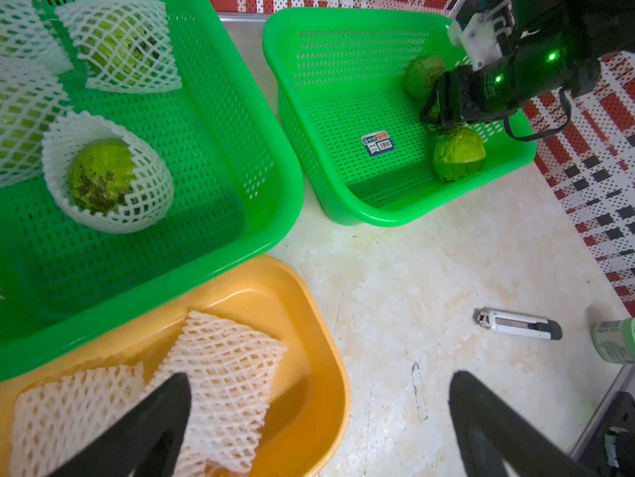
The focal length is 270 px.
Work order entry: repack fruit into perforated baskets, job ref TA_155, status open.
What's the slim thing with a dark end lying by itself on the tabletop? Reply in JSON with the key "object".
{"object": "utility knife"}
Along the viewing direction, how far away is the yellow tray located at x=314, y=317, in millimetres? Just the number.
237
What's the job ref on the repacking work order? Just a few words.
Job ref TA_155
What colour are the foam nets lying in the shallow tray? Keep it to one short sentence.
The foam nets are white.
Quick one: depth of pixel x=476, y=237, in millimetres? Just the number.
430
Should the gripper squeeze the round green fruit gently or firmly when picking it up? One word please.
Gently
